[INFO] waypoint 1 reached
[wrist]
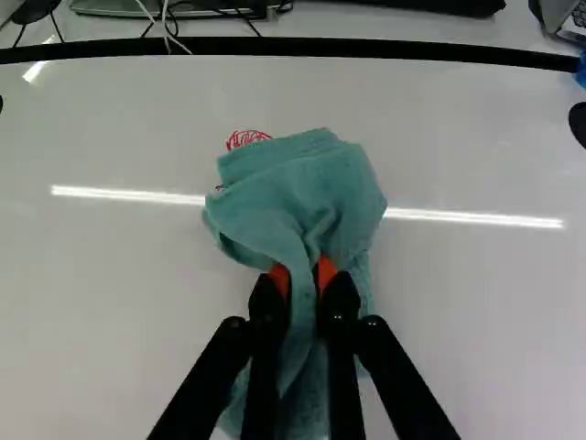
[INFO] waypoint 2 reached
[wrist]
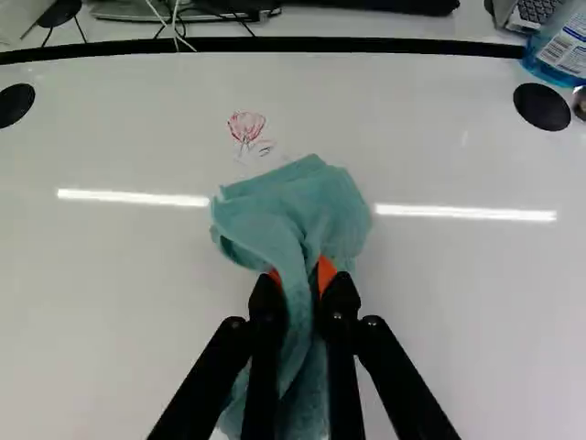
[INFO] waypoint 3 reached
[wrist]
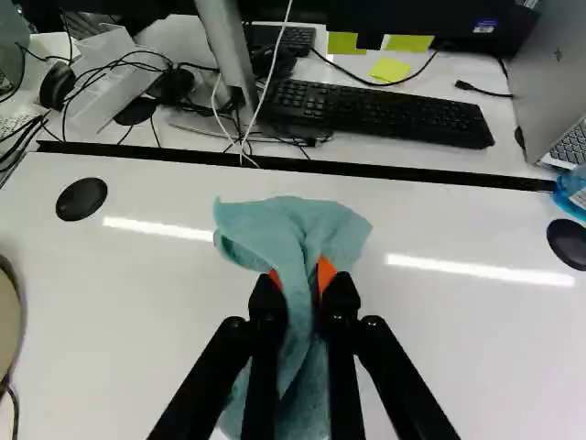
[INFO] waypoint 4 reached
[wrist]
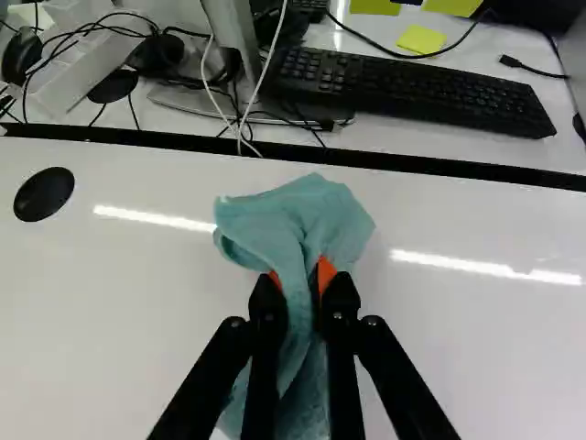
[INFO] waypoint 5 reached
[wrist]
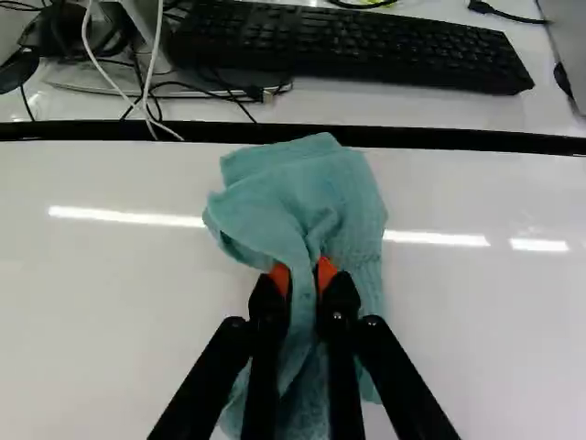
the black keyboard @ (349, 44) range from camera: 26.1 cm.
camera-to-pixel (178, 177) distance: 24.3 cm.
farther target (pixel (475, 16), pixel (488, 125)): Pixel (475, 16).
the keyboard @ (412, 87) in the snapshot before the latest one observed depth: 33.3 cm.
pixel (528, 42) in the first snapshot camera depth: 29.1 cm.
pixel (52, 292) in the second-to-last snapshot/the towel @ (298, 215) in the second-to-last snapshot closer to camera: The towel @ (298, 215) in the second-to-last snapshot.
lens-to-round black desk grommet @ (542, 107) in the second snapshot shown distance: 31.4 cm.
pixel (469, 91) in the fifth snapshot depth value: 27.8 cm.
